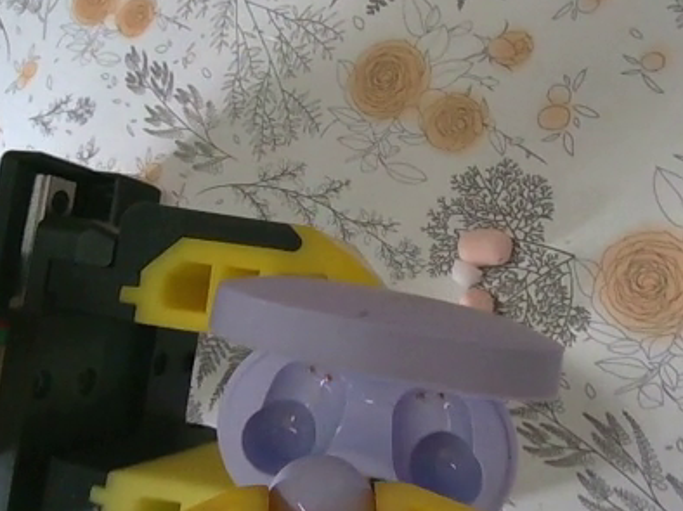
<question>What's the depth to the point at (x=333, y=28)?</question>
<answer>341 mm.</answer>
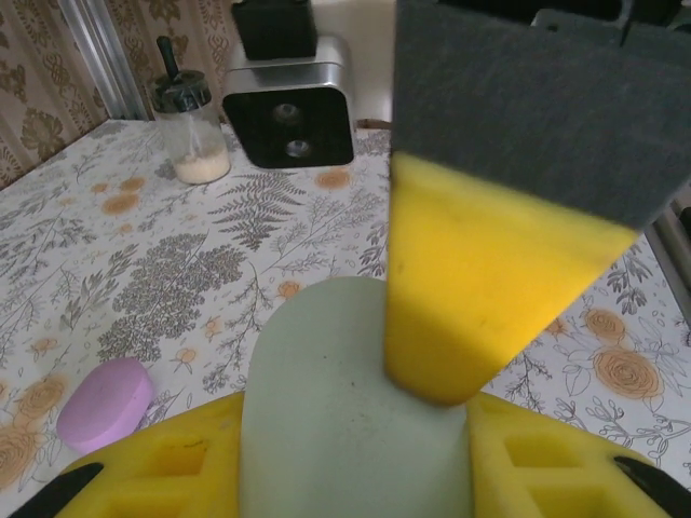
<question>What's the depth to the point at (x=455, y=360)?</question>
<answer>65 mm.</answer>
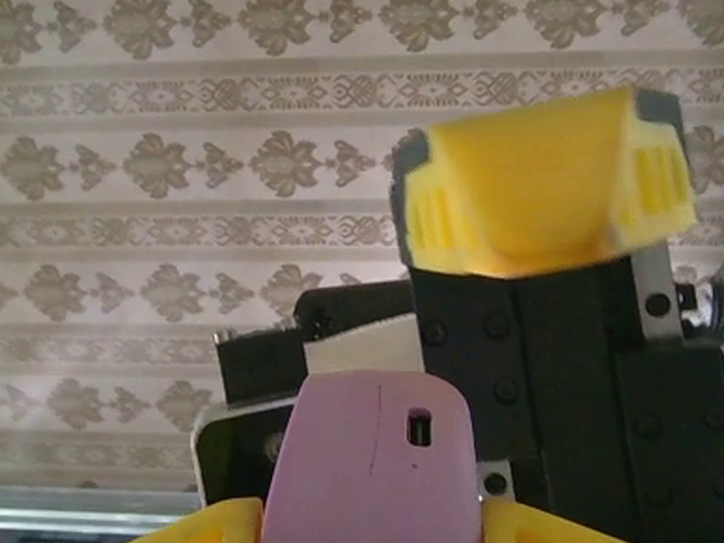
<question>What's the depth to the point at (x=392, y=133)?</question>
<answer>719 mm.</answer>
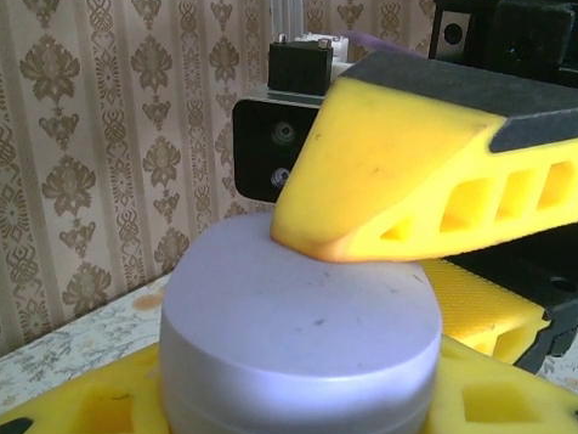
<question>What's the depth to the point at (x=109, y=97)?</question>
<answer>583 mm.</answer>
